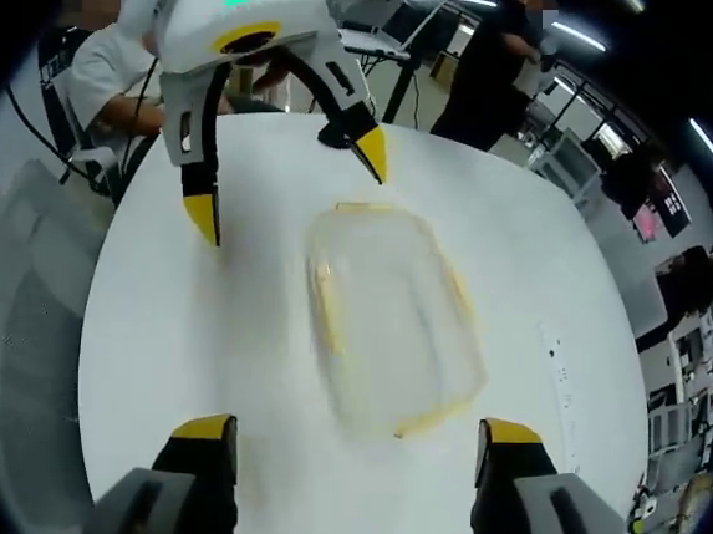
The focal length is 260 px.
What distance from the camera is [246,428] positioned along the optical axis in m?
0.169

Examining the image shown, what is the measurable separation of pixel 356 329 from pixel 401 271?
0.089 metres

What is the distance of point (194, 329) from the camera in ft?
0.654

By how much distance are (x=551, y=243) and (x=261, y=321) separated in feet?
1.867

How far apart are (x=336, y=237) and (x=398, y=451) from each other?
9.05 inches

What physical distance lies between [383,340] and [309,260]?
11.0 centimetres

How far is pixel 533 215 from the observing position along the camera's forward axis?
0.484 m

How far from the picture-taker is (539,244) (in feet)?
1.408

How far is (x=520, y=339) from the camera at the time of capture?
29.1 centimetres

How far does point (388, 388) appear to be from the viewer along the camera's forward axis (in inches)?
8.59

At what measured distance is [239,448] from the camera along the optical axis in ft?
0.518

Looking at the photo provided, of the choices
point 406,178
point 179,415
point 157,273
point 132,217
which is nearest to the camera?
point 179,415

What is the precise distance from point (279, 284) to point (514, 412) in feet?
0.991

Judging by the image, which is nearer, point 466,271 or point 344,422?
point 344,422

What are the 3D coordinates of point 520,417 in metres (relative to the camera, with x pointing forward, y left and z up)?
(0.230, -0.199, -0.174)

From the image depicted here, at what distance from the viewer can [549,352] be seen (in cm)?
29.3

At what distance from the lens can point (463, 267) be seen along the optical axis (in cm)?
32.6

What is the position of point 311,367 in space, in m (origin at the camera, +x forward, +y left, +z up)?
(0.212, 0.039, -0.086)

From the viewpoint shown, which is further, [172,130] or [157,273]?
[157,273]

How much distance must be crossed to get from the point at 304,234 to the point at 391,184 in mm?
166

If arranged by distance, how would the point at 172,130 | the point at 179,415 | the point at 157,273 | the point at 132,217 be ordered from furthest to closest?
1. the point at 132,217
2. the point at 157,273
3. the point at 179,415
4. the point at 172,130

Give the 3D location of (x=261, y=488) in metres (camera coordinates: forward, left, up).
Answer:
(0.143, 0.076, -0.174)

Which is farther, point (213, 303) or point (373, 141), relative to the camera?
point (213, 303)
